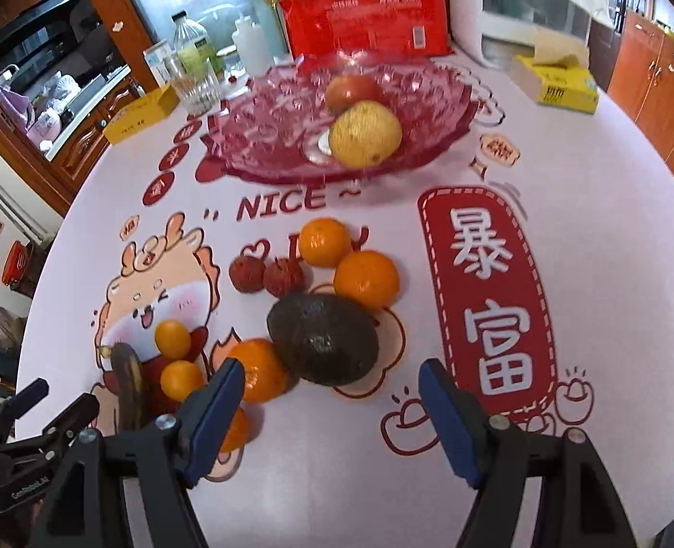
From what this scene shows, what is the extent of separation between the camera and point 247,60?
0.436 metres

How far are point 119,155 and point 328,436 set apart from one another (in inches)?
24.56

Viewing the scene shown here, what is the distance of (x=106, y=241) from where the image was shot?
317 mm

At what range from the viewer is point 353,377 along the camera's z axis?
163mm

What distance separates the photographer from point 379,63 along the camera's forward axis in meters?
0.305

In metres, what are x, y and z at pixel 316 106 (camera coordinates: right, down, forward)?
(-0.026, -0.223, 0.345)

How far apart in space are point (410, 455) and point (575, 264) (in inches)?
8.48

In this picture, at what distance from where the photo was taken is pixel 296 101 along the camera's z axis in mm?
334

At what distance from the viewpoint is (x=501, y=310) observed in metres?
0.198

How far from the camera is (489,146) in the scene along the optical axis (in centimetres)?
28.0

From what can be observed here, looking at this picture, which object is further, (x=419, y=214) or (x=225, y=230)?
(x=225, y=230)

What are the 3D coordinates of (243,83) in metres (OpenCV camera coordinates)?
(-0.178, -0.369, 0.460)

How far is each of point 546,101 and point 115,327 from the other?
25.56 inches

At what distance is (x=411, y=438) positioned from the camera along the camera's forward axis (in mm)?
169

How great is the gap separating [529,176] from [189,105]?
0.540 m

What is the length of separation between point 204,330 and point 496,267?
0.250 meters

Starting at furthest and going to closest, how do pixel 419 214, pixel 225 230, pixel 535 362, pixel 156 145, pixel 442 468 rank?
pixel 156 145 → pixel 225 230 → pixel 419 214 → pixel 535 362 → pixel 442 468

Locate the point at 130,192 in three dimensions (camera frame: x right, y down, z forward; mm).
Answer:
(-317, -129, 359)

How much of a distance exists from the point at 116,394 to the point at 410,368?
27.4 cm

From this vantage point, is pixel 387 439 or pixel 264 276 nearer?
pixel 387 439

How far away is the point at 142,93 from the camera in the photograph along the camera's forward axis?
1296 mm

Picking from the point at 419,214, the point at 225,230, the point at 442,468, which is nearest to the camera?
the point at 442,468
